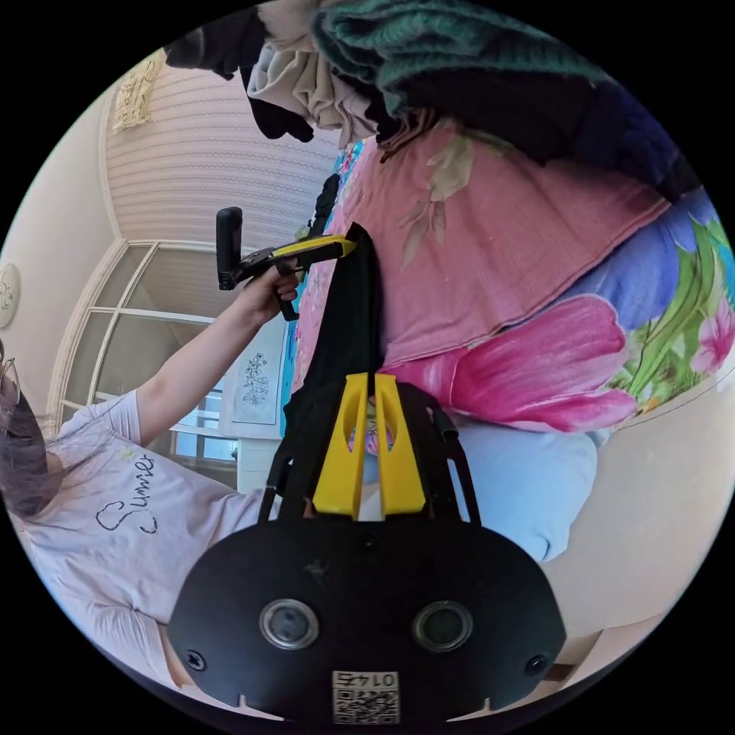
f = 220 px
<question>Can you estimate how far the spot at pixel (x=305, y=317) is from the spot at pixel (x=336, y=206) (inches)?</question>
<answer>21.0 inches</answer>
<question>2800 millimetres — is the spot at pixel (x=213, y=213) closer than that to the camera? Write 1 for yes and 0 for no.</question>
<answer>1</answer>
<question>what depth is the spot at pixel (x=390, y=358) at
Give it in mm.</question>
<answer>237 millimetres</answer>
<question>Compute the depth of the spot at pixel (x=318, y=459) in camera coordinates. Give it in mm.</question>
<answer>71 millimetres</answer>
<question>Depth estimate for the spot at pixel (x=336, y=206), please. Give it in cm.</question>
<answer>70.7 centimetres</answer>
